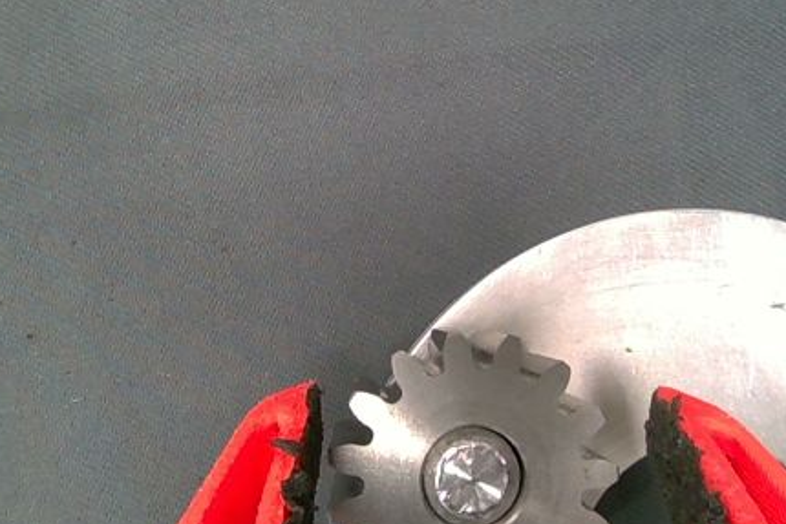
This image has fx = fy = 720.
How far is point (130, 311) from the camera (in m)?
0.135
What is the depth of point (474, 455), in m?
0.096
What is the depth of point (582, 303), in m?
0.136
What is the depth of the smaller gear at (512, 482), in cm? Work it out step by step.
True size ≈ 3.6 cm
Edges: (348, 482), (611, 482)
Apparent size = 611 - 348 = 263 px
Distance from the camera = focal length × true size / apparent size = 720 × 3.6 / 263 = 9.9 cm
